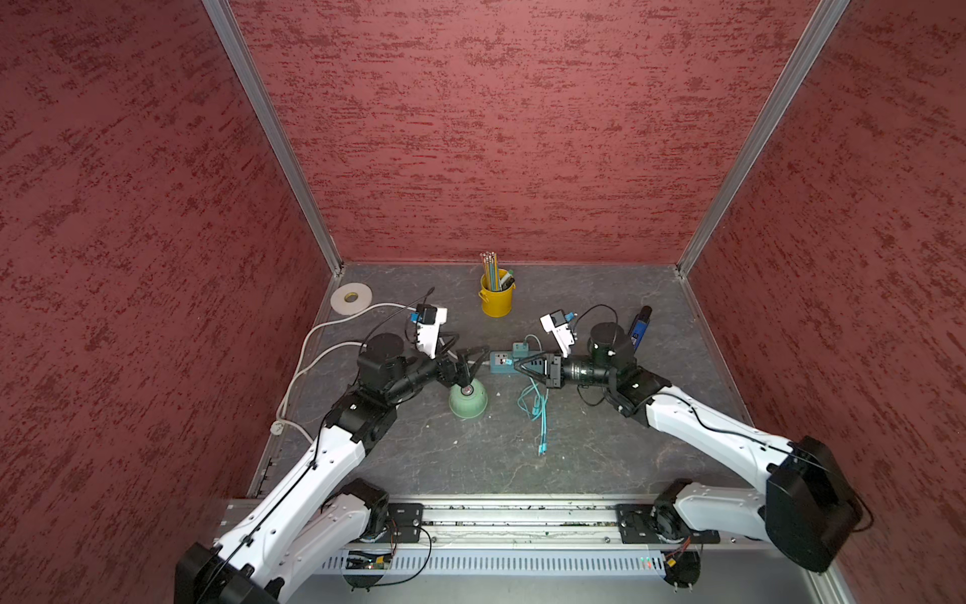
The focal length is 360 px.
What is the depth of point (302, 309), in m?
1.064
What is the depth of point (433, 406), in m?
0.919
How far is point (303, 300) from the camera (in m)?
1.074
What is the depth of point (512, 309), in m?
1.118
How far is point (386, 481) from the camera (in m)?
0.813
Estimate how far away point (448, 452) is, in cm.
84.9
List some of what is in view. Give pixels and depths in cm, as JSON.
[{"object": "pencils bundle in bucket", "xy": [491, 284], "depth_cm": 104.2}, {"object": "white tape roll", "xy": [343, 302], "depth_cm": 112.0}, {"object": "yellow metal bucket", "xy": [497, 304], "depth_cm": 106.1}]
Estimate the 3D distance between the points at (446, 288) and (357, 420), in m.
0.665
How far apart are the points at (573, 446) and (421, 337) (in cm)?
47.9
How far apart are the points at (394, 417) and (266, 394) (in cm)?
51.4
